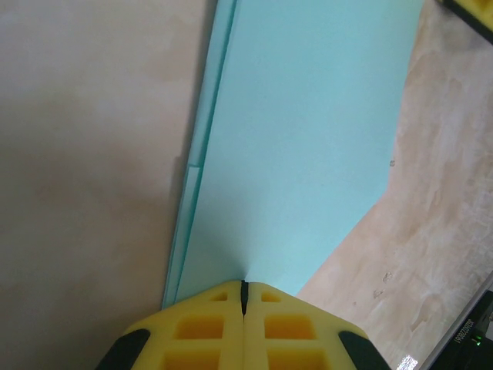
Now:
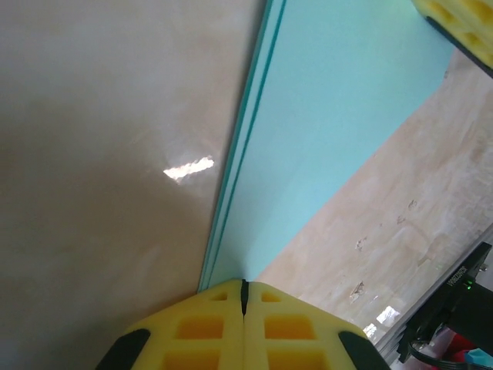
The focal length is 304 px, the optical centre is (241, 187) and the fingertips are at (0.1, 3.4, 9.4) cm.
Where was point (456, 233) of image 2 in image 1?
[450, 290]
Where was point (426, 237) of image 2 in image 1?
[413, 302]
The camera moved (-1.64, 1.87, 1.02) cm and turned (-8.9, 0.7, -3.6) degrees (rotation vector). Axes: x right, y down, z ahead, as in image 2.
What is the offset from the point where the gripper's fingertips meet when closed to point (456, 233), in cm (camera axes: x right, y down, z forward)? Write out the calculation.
Same point in image 1: (450, 290)
Lens distortion: small
Corrected for the turn = (450, 290) rotated by (8.9, -0.7, 3.6) degrees = (431, 251)
Shift in x = 431 - 456 = -25 px
Pixels from centre = 431 - 241 = 190 px
Depth = (focal length * move right - pixels from centre * move ahead) / shift = (304 * (-1.64) - 190 * 1.02) / (-25) = (-498.56 - 193.8) / (-25) = -692.36 / (-25) = 27.7 cm
Right of the camera ≈ 19.9 cm
Down from the camera ≈ 4.3 cm
From the fingertips = (right, down, depth) - fingertips = (19.9, 4.3, 27.7) - (0.1, 3.4, 9.4) = (19.8, 0.9, 18.3) cm
Would closing now pinch that exact spot? no
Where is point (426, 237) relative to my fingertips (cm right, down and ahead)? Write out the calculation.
Same point in image 1: (413, 302)
Lens distortion: small
Corrected for the turn = (413, 302) rotated by (8.9, -0.7, 3.6) degrees = (395, 260)
Shift in x = 395 - 426 = -31 px
Pixels from centre = 395 - 241 = 154 px
Depth = (focal length * move right - pixels from centre * move ahead) / shift = (304 * (-1.64) - 154 * 1.02) / (-31) = (-498.56 - 157.08) / (-31) = -655.64 / (-31) = 21.1 cm
Right of the camera ≈ 13.0 cm
Down from the camera ≈ 3.5 cm
From the fingertips = (right, down, depth) - fingertips = (13.0, 3.5, 21.1) - (0.1, 3.4, 9.4) = (12.9, 0.1, 11.7) cm
Would closing now pinch that exact spot? no
